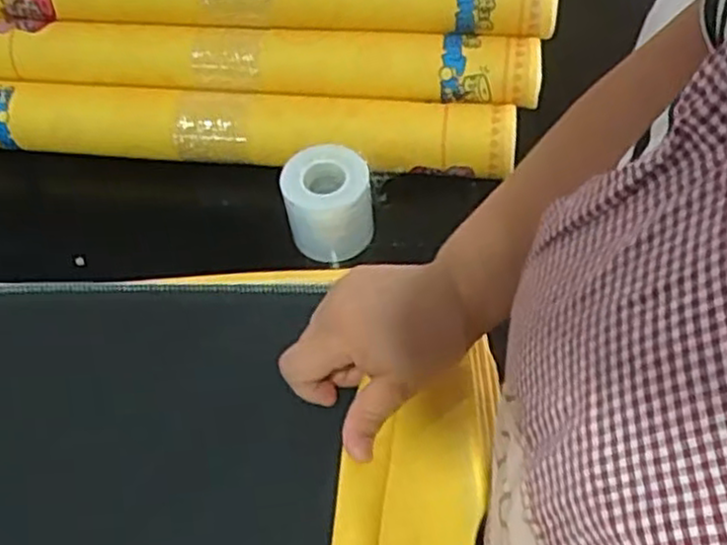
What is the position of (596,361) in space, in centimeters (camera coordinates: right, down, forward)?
(7.0, 2.7, 22.5)

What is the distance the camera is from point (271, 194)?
0.665 m

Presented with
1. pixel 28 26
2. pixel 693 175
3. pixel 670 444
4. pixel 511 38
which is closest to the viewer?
pixel 670 444

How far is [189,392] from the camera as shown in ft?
1.639

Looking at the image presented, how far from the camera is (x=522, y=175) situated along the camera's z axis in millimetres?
453

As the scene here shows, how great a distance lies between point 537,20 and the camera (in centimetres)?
57.6

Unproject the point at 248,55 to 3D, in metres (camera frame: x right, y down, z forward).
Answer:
(-0.100, -0.188, 0.643)

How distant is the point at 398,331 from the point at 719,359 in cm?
26.2

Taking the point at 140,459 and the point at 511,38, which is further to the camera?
the point at 511,38

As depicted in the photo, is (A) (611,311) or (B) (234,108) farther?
(B) (234,108)

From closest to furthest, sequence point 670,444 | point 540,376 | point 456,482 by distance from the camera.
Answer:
point 670,444
point 540,376
point 456,482

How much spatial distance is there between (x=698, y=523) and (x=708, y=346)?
44mm

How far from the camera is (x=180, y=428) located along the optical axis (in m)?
0.487

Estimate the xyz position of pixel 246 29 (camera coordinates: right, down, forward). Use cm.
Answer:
(-10.2, -21.2, 64.4)

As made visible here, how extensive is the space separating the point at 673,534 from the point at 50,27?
663 mm

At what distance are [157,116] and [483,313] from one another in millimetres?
362

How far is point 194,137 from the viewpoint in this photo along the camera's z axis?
2.096 ft

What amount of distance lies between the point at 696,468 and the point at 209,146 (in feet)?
1.734

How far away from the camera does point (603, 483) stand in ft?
0.674

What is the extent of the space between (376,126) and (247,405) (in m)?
0.255

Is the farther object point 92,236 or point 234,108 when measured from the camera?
point 92,236

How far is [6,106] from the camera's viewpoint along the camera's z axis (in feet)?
2.153

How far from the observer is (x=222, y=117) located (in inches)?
25.41
